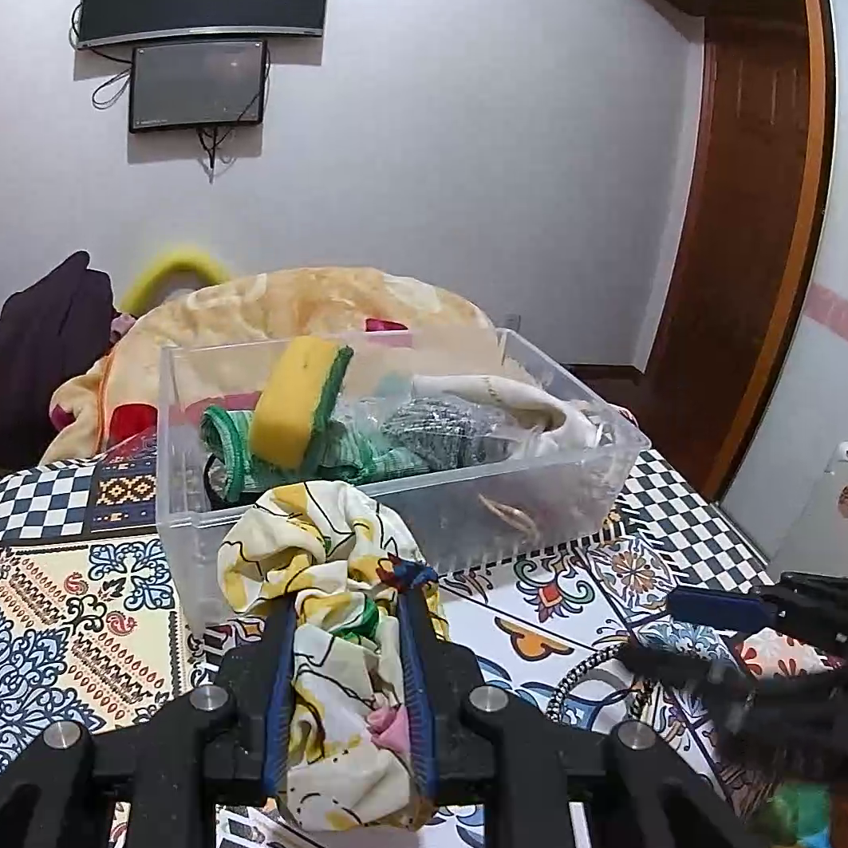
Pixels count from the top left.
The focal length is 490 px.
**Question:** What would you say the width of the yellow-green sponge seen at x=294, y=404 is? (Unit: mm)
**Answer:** Best guess: 30 millimetres.

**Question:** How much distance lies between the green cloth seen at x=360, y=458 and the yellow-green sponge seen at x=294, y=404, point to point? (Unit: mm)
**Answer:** Roughly 54 millimetres.

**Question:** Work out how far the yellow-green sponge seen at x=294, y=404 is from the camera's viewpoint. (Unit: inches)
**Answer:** Maybe 7.7 inches.

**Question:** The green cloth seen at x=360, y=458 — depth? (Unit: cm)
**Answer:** About 23.9 centimetres from the camera.

